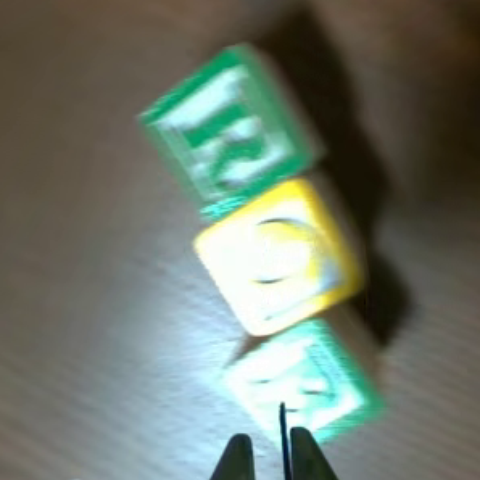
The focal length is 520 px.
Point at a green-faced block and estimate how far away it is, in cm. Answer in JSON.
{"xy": [305, 371], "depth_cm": 13.0}
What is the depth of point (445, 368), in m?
0.15
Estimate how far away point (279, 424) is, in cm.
14.1
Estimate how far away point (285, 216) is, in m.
0.12
